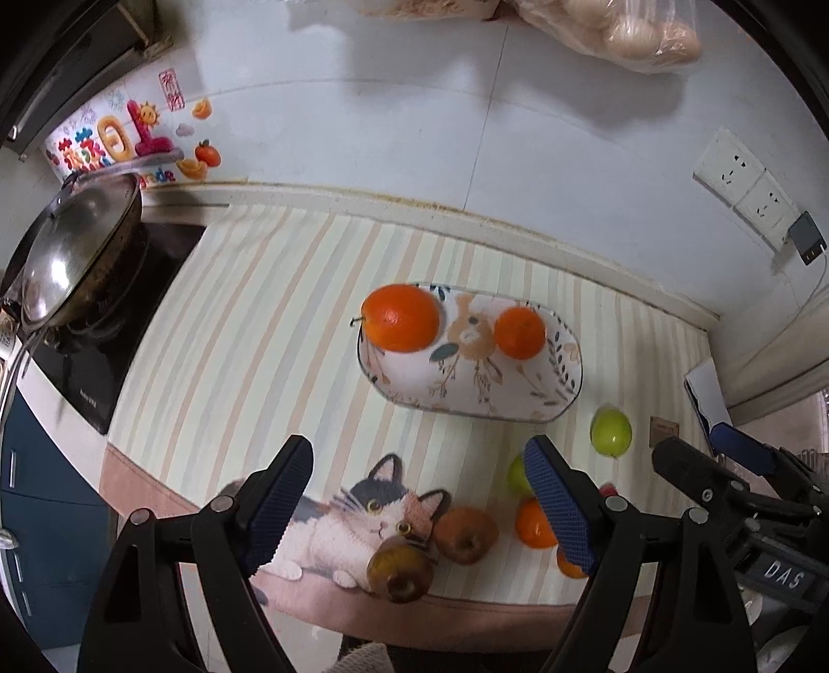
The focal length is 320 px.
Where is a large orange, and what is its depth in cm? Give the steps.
Position in the image: (401, 316)
Edges: (361, 318), (439, 318)
Apparent span = 439 − 361 = 78 px
Physical span ≈ 8.2 cm
Depth = focal length × physical span ÷ apparent span = 320 × 8.2 ÷ 78 = 33.6 cm
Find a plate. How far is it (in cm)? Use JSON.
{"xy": [461, 375], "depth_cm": 37.1}
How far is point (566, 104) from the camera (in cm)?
23.4
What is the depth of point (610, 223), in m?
0.359
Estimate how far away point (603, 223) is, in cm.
36.5
